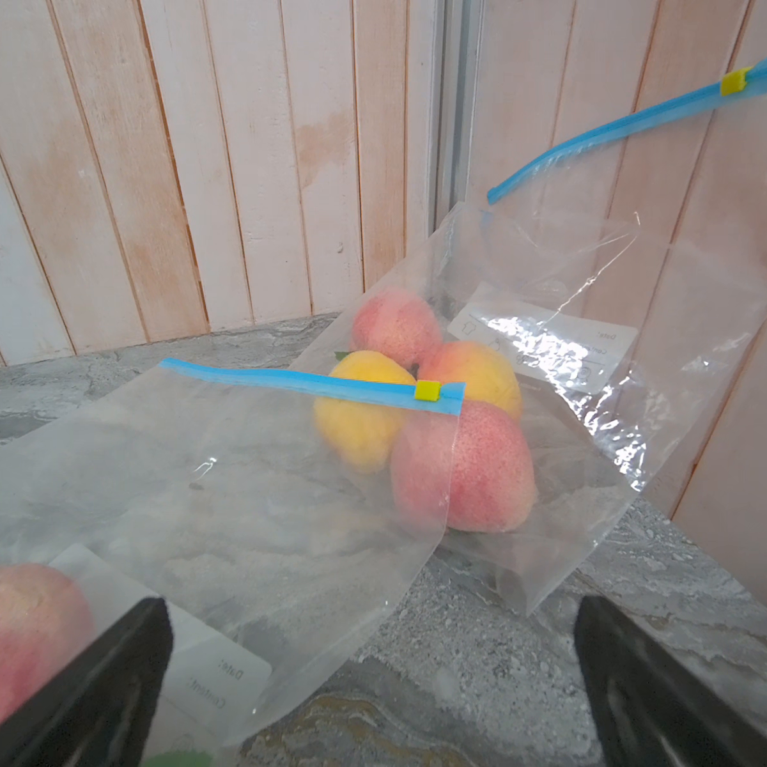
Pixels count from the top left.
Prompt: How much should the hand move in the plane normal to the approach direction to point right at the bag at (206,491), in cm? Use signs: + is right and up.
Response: -11.9, -10.9

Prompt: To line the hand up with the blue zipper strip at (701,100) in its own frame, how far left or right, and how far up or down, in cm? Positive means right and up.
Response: 17.7, 11.0

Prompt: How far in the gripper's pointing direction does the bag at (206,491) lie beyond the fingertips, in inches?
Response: 6.7

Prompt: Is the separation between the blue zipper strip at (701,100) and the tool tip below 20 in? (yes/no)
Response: yes

